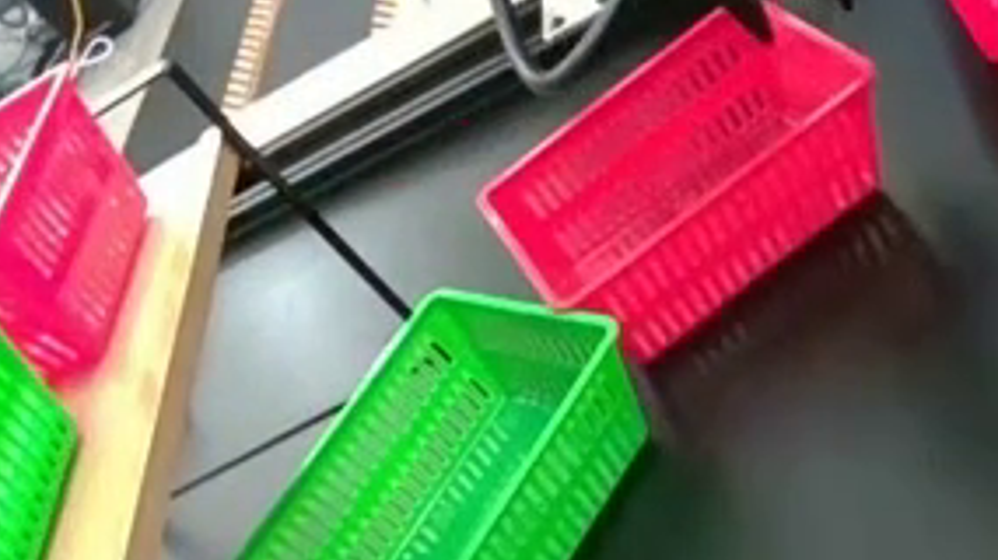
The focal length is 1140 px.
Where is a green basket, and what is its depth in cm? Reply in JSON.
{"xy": [449, 491], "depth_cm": 53.0}
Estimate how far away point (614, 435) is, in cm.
48.2
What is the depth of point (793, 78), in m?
0.546
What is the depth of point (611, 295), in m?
0.505
